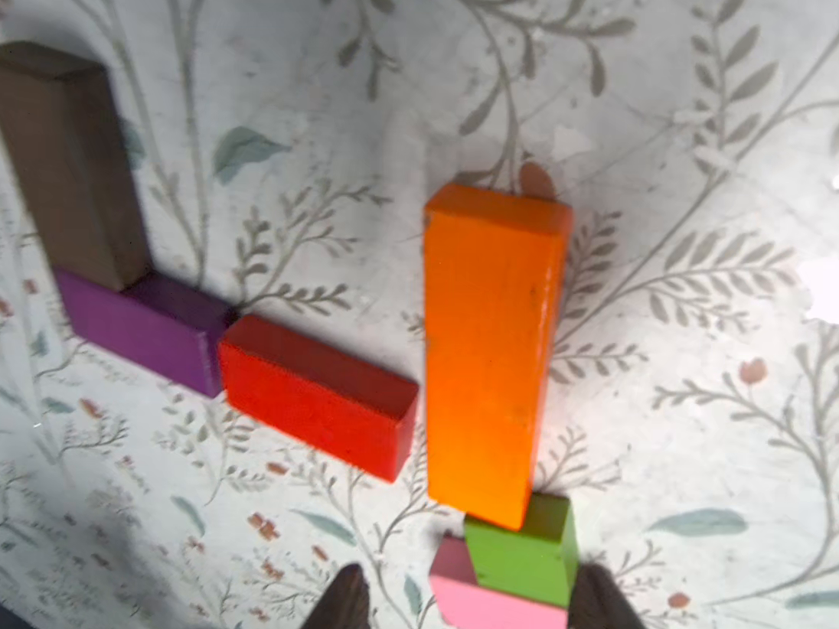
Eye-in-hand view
[request] Looking at the image, how far left or right of the fingertips is the red bar at (318, 397), in inches? Number only. Use signs: + is left.
[reply] 1.9
[request] What distance along the pointing axis separates the jaws from the long orange bar at (491, 351), in inches? Number only.
[reply] 1.5
[request] how much to nudge the hand left or right for the green cube at (521, 558)
Answer in inches. Number only. Count left as positive.
[reply] -0.4
[request] Given the wrist camera frame, should the end effector be moved up or down to point directly at the brown bar at (58, 160)?
[reply] up
[request] Which one are the fingertips closer to: the purple bar at (142, 332) or the pink bar at (502, 615)?
[reply] pink bar
[request] How much farther forward along the gripper's axis is the red bar at (318, 397) than the fingertips, in inches? Number only.
[reply] 2.3
[request] Vertical misalignment, gripper frame, to the long orange bar at (491, 351): how much and which way, in inches? Number only. Use signs: + is up.
[reply] 0.9
